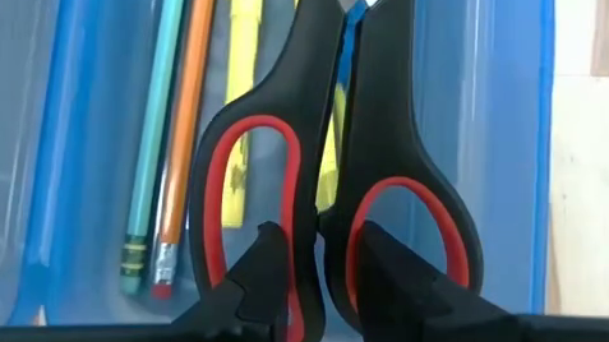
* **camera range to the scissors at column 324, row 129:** 9.9 centimeters
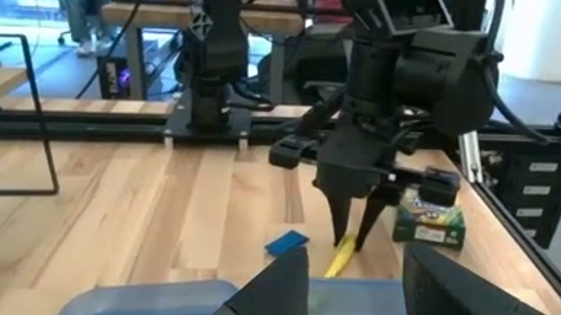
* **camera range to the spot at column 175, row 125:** 71.5 centimeters
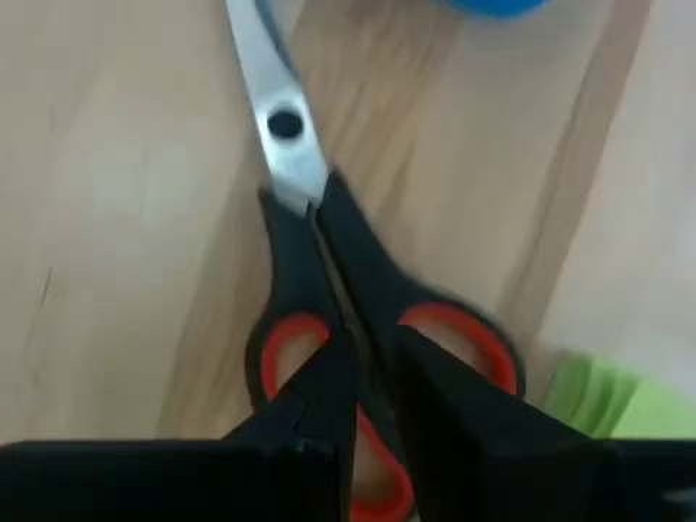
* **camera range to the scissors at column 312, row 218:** 13.3 centimeters
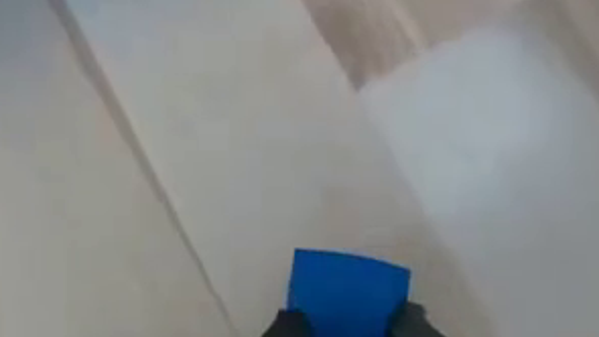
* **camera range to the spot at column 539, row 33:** 13.3 centimeters
